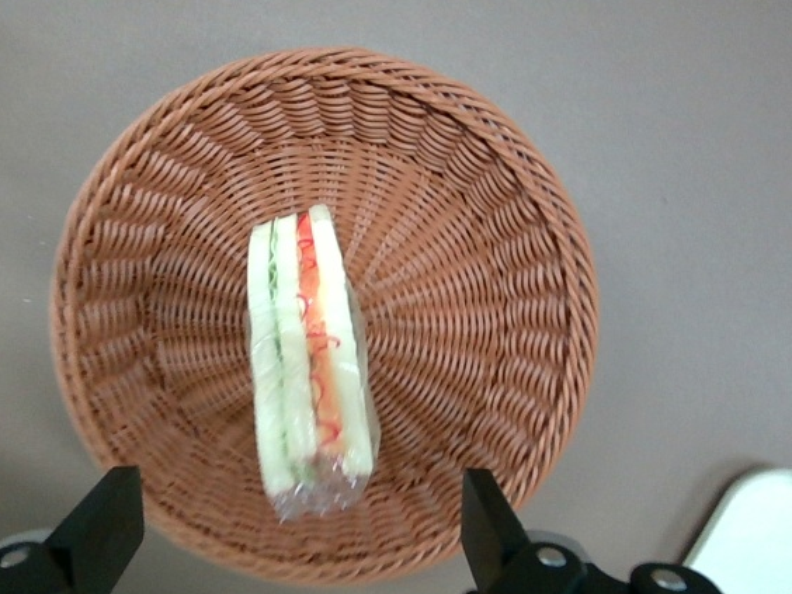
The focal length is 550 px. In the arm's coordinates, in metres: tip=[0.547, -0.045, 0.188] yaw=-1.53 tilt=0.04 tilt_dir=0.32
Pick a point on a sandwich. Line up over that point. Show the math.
Sandwich: at (309, 358)
Spot straight below the gripper: (319, 404)
Gap right in the image ≈ -0.004 m
Gap up in the image ≈ 0.017 m
Image right, in the arm's axes = (cos(yaw), sin(yaw)) = (cos(-1.53), sin(-1.53)) = (0.041, -0.999)
Image up, in the arm's axes = (-sin(yaw), cos(yaw)) = (0.999, 0.041)
Move = gap right * image right + gap up * image up = -0.004 * (0.041, -0.999) + 0.017 * (0.999, 0.041) = (0.017, 0.005) m
Target = tip + move = (0.547, -0.045) + (0.017, 0.005) = (0.564, -0.040) m
Distance to move = sqrt(0.017^2 + 0.005^2) = 0.018 m
Lined up before moving (within 0.02 m)? 0.018 < 0.02, so yes
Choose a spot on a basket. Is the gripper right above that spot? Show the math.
Basket: at (441, 309)
Spot straight below the gripper: (319, 404)
Gap right in the image ≈ 0.069 m
Gap up in the image ≈ 0.026 m
Image right, in the arm's axes = (cos(yaw), sin(yaw)) = (cos(-1.53), sin(-1.53)) = (0.041, -0.999)
Image up, in the arm's axes = (-sin(yaw), cos(yaw)) = (0.999, 0.041)
Move = gap right * image right + gap up * image up = 0.069 * (0.041, -0.999) + 0.026 * (0.999, 0.041) = (0.029, -0.068) m
Target = tip + move = (0.547, -0.045) + (0.029, -0.068) = (0.576, -0.113) m
Distance to move = sqrt(0.029^2 + (-0.068)^2) = 0.074 m
Lined up (within 0.02 m)? 0.074 >= 0.02, so no
